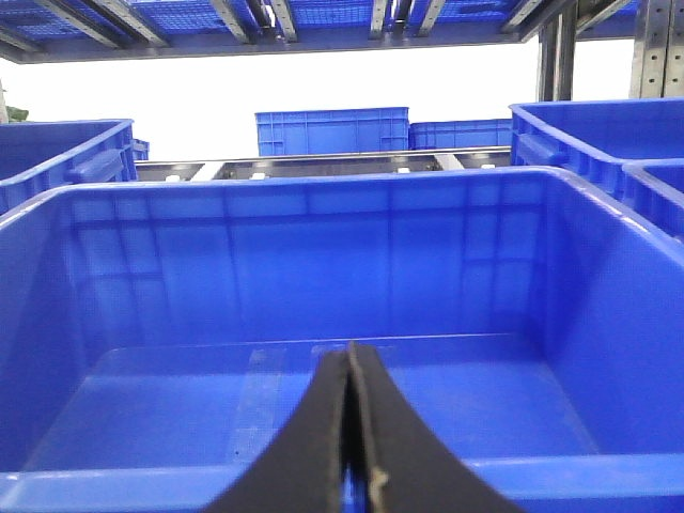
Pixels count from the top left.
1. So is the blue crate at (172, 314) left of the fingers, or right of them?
left
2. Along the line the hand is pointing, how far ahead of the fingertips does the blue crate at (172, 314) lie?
13.2 in
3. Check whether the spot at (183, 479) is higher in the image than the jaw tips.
no
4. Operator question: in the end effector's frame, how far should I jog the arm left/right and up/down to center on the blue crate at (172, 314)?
6.2 in left, 6.3 in down
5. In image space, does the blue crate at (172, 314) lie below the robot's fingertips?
no
